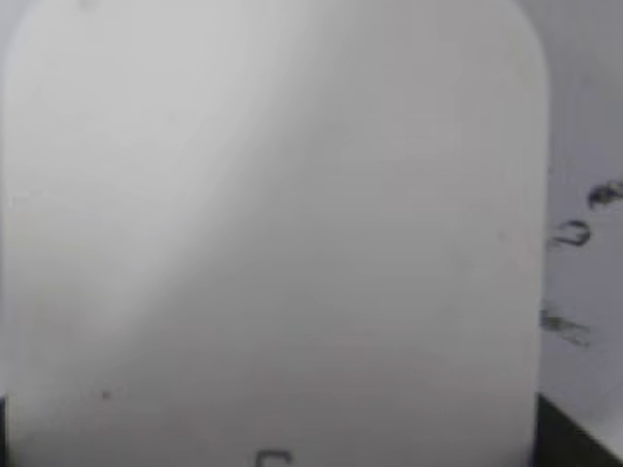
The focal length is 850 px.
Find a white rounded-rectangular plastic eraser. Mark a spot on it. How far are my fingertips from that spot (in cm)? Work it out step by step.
Where the fingertips would meet: at (265, 443), depth ≈ 12.1 cm
White rounded-rectangular plastic eraser: at (275, 157), depth ≈ 9.1 cm
Ahead = object depth − fingertip depth = 9.1 − 12.1 = -3.0 cm
Right of the fingertips ≈ 0.1 cm
Down from the fingertips ≈ -3.7 cm
Distance = √(ahead² + right² + down²) = √((-3.0)² + 0.1² + (-3.7)²) = 4.8 cm
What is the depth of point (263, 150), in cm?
9.1
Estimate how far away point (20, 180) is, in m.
0.09
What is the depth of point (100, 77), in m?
0.09
